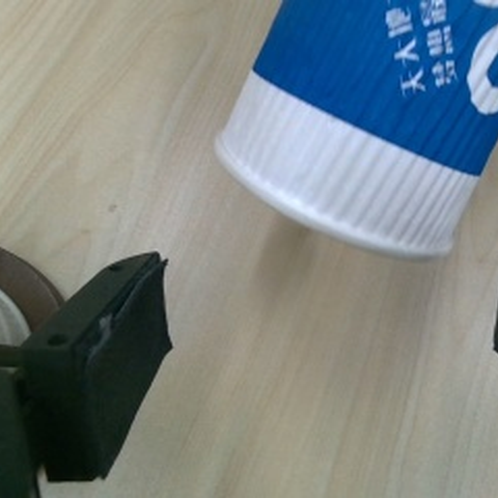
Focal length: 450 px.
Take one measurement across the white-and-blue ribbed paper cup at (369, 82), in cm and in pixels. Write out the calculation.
Actual size: about 5.9 cm
Opposite edges: (268, 35), (494, 140)
Size in pixels = sqrt((494 - 268)^2 + (140 - 35)^2) = 249 px
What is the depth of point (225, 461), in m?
0.173
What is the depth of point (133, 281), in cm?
8.6
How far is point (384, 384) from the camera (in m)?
0.188
